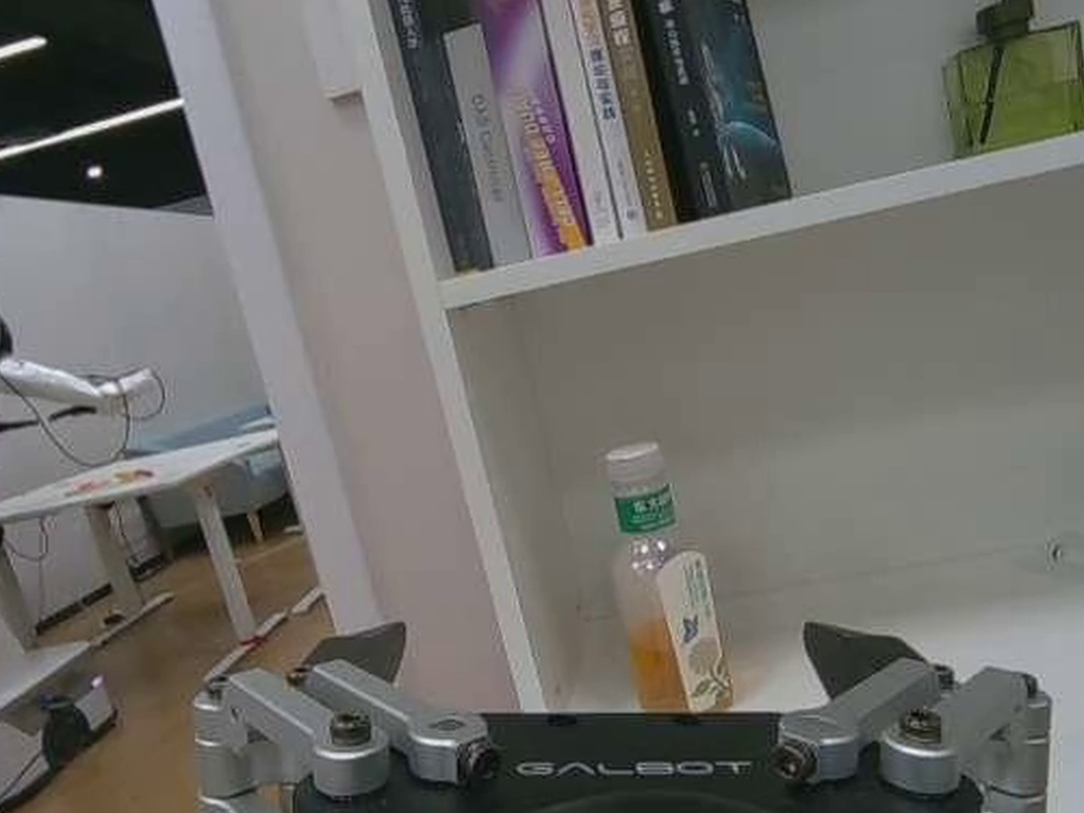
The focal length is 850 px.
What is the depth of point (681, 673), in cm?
58.4
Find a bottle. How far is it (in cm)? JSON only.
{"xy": [677, 670], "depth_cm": 58.5}
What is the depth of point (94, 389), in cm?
265.9
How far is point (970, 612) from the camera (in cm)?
67.0
